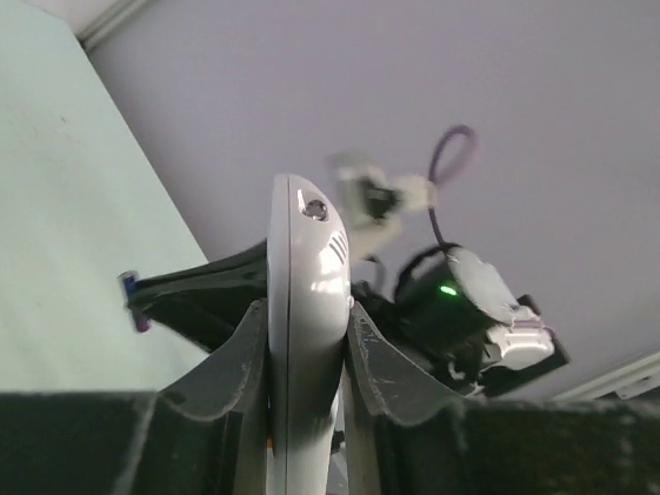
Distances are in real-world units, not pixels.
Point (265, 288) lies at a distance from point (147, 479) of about 252 millimeters.
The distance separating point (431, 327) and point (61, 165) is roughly 550 millimeters.
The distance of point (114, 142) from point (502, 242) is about 688 millimeters.
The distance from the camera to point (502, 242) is 811 millimeters.
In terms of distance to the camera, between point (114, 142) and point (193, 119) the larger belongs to point (193, 119).
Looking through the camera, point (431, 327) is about 301 millimeters away.
